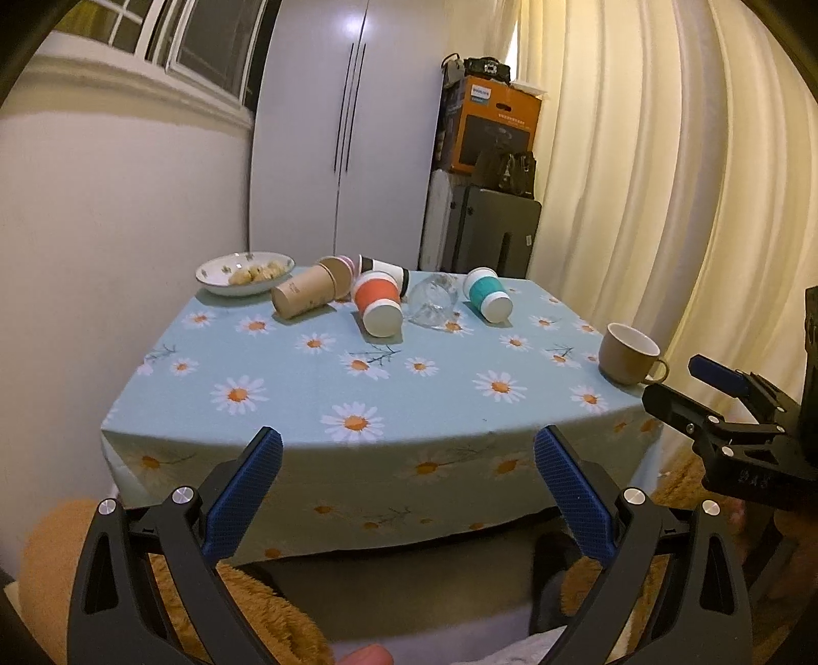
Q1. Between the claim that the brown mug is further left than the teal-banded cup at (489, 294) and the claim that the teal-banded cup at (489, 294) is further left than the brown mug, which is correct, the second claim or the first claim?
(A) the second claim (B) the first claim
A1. A

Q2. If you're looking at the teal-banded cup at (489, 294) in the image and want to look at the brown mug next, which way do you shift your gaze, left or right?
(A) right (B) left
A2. A

